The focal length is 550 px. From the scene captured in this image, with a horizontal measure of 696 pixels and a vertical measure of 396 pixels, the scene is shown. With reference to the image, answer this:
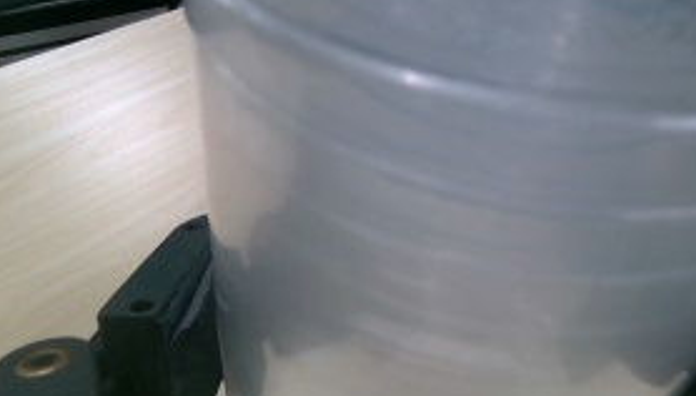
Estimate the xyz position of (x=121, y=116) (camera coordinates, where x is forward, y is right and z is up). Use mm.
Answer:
(310, -128, 46)

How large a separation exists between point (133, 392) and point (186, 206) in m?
0.20

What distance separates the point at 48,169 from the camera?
279 millimetres

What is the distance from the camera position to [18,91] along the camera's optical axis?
1.056 feet

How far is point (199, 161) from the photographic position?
11.34 inches

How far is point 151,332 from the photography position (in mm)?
68

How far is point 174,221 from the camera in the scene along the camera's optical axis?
0.849 ft

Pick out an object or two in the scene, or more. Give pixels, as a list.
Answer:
- clear ribbed plastic cup (481, 199)

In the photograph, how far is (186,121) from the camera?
31.2 cm

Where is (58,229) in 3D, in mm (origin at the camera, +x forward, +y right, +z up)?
(251, -133, -14)

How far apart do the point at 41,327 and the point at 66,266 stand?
1.17 inches

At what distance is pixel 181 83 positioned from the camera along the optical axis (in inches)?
13.22

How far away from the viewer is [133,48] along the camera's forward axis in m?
0.36

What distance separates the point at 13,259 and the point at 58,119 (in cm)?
9.9
